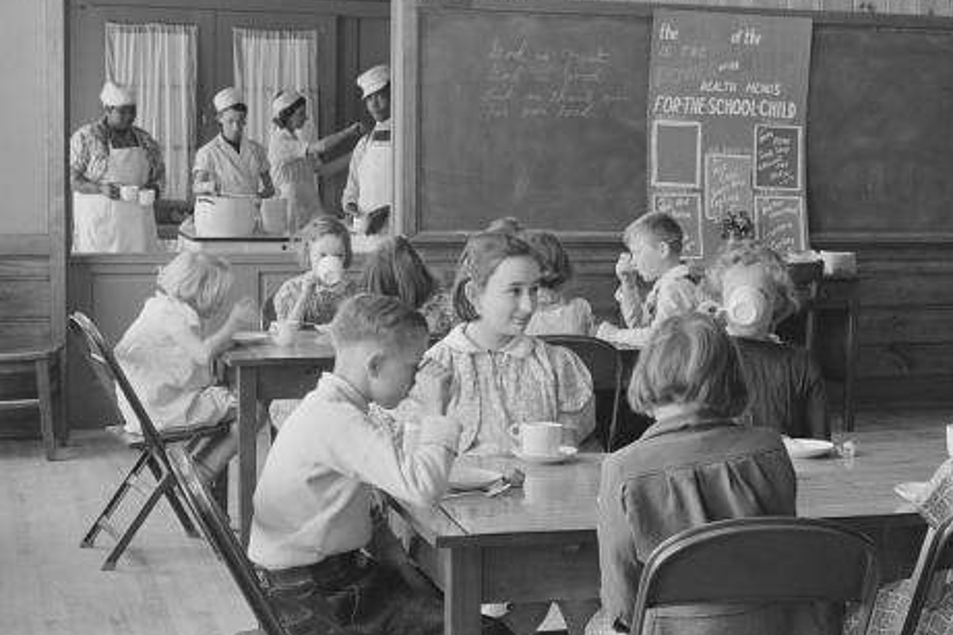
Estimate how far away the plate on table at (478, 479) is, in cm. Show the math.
Edges: (448, 479), (501, 480)
Actual size: about 8.8 cm
Size in pixels = sqrt((501 - 448)^2 + (480 - 479)^2) = 53 px
Focal length: about 1680 px
Depth = focal length * actual size / size in pixels = 1680 * 8.8 / 53 = 278.9 cm
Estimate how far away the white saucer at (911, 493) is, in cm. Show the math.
Edges: (893, 491), (928, 491)
Actual size: about 5.8 cm
Size in pixels = 928 - 893 = 35 px
Depth = focal length * actual size / size in pixels = 1680 * 5.8 / 35 = 278.4 cm
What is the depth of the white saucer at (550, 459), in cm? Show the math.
Edges: (515, 457), (577, 454)
Actual size: about 11.3 cm
Size in pixels = sqrt((577 - 515)^2 + (457 - 454)^2) = 62 px
Depth = focal length * actual size / size in pixels = 1680 * 11.3 / 62 = 306.2 cm
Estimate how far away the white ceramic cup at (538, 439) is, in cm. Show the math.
Edges: (514, 437), (563, 437)
Actual size: about 8.8 cm
Size in pixels = 563 - 514 = 49 px
Depth = focal length * actual size / size in pixels = 1680 * 8.8 / 49 = 301.7 cm
